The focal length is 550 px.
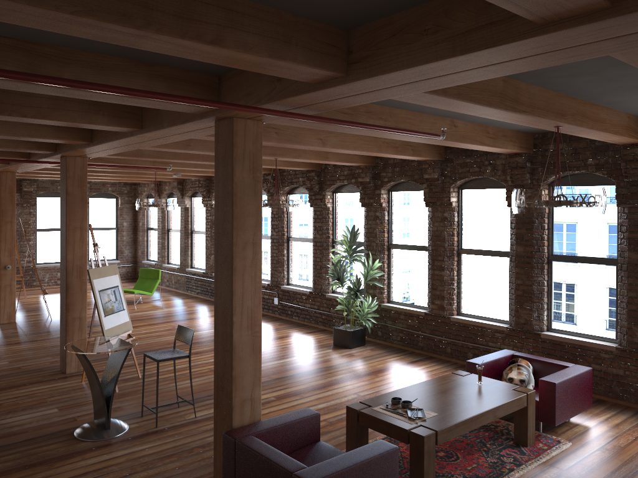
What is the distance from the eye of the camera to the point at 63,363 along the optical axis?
7849 millimetres

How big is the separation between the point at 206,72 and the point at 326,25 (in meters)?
1.44

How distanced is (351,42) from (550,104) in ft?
7.96

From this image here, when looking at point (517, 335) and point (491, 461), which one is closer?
point (491, 461)

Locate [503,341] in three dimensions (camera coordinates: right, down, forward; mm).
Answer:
(2636, 1833, 7904)

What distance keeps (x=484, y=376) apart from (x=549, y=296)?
86.5 inches

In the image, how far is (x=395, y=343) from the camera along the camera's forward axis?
943 cm

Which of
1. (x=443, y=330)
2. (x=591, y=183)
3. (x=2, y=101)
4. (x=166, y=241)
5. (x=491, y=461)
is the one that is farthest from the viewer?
(x=166, y=241)

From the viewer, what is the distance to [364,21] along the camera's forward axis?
3068mm

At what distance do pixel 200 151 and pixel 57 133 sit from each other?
1833 millimetres

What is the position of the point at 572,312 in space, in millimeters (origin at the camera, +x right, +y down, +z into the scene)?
(3357, 1317, 7316)

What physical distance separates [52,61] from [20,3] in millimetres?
1549

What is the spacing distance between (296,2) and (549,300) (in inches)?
244

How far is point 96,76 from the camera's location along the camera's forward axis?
372 cm

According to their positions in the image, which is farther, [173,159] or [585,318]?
[173,159]

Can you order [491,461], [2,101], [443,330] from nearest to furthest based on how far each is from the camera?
[2,101] → [491,461] → [443,330]

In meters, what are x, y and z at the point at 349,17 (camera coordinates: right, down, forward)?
(0.16, -1.07, 3.00)

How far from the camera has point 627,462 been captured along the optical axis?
5.13 metres

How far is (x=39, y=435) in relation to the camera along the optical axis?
567 centimetres

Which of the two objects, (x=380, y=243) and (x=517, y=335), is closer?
(x=517, y=335)

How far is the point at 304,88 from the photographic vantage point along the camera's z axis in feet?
11.6

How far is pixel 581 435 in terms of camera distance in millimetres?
5734

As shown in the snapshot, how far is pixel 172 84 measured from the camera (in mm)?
4073
